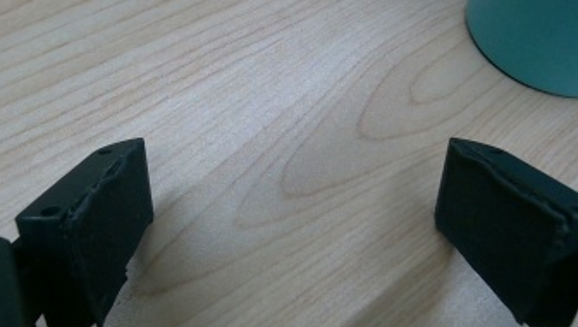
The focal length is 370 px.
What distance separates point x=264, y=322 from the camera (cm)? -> Around 9.8 cm.
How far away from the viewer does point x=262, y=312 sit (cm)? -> It's 9.9 cm away.
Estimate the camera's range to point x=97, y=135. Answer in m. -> 0.118 m from the camera.
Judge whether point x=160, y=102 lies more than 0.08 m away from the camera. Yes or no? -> Yes.
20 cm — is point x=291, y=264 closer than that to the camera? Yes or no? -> Yes.
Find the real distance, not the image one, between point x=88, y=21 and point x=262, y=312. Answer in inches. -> Just about 4.8 in.
